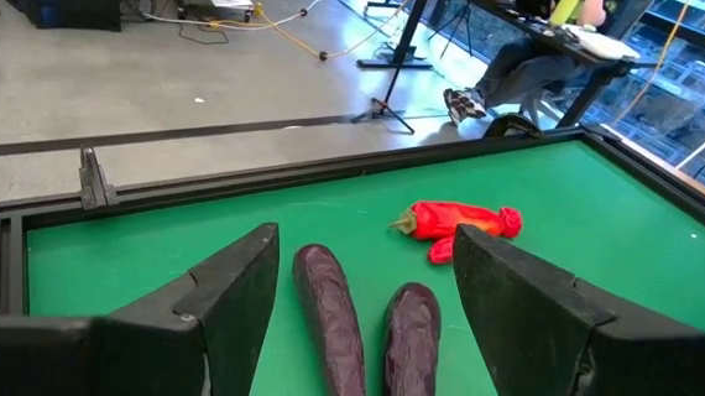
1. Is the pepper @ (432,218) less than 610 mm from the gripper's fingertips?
yes
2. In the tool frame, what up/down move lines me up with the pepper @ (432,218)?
119 mm down
